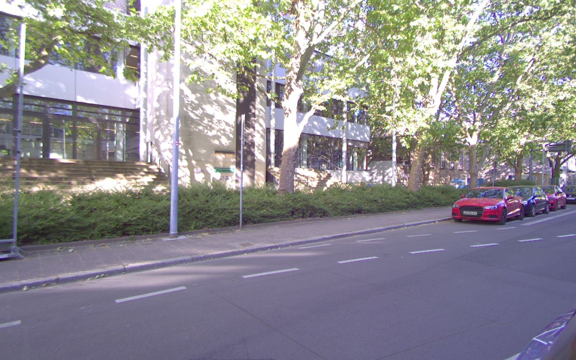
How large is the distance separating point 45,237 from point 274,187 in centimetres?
785

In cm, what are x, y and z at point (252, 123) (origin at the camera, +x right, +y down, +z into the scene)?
(-214, -326, 1926)

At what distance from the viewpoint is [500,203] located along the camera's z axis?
12.1 metres

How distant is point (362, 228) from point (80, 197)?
26.1ft

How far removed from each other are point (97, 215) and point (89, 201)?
64 centimetres

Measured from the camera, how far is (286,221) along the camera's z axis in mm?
10469

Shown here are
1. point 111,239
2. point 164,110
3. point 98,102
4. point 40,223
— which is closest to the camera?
point 40,223

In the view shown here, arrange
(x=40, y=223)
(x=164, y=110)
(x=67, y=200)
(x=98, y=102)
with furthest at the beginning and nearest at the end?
(x=98, y=102) → (x=164, y=110) → (x=67, y=200) → (x=40, y=223)

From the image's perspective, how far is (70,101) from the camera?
17.6 meters

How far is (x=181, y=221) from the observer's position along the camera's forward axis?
27.7 feet

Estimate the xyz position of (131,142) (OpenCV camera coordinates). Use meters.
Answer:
(-10.45, -2.42, 21.39)

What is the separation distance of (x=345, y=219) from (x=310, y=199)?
5.31 feet

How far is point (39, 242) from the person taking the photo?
651 cm

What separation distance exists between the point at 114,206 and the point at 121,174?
22.6 feet

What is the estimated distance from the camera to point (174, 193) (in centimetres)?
983

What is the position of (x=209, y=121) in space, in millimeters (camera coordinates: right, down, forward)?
(-4280, -3079, 17431)

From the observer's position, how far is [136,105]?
19.3 m

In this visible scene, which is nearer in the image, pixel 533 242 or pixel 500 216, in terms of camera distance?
pixel 533 242

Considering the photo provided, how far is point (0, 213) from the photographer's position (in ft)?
20.5

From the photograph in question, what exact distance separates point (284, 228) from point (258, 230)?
83 cm

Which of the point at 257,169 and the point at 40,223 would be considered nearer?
the point at 40,223

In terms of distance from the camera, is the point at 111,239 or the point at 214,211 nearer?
the point at 111,239

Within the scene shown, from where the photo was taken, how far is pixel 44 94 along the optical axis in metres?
16.6
